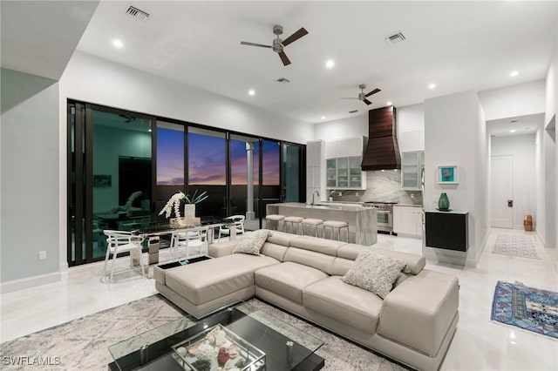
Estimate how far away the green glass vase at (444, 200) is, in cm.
462.5
